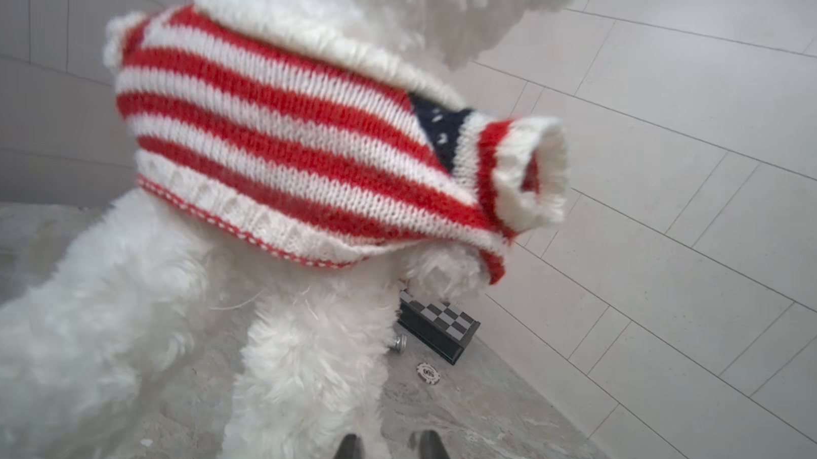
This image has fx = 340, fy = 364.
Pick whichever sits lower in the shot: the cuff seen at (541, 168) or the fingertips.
the fingertips
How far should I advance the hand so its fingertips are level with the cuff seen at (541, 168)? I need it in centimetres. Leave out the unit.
6.1
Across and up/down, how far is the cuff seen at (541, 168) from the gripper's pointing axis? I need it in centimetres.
right: 5.8; up: 5.9
